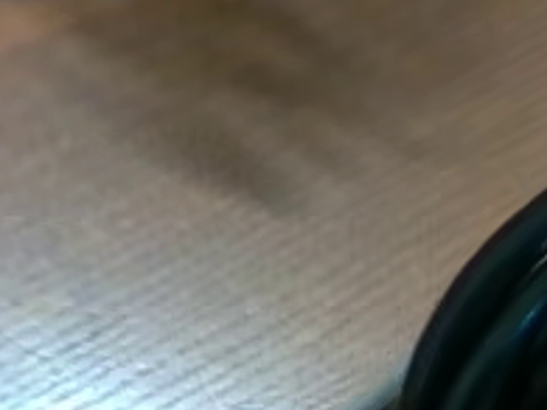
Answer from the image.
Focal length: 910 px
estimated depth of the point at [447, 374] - 95 mm
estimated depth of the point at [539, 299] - 92 mm
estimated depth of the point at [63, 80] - 221 mm
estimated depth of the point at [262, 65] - 236 mm
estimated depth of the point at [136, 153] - 229 mm
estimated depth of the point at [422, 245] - 259 mm
